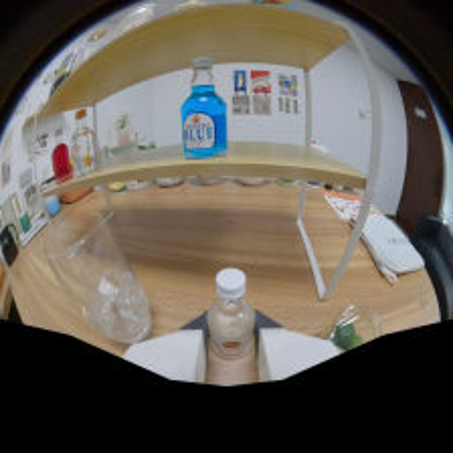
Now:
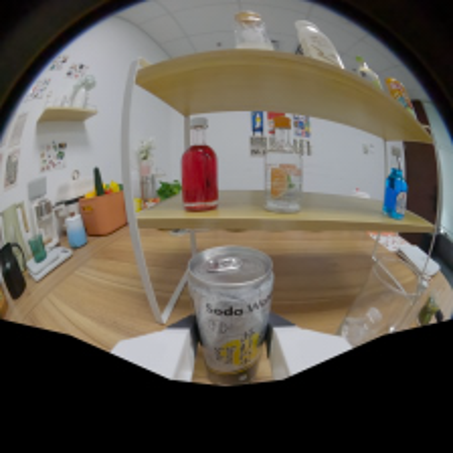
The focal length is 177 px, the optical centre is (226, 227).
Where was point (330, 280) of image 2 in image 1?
[206, 237]
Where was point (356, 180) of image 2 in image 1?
[350, 144]
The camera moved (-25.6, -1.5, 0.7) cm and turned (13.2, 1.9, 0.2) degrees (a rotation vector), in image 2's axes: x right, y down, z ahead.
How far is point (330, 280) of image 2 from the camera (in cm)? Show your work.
In image 1: (206, 237)
Lens distortion: too large to triangulate
Estimated depth: about 29.9 cm
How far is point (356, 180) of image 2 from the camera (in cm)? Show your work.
In image 1: (350, 144)
Lens distortion: too large to triangulate
Estimated depth: about 173.5 cm
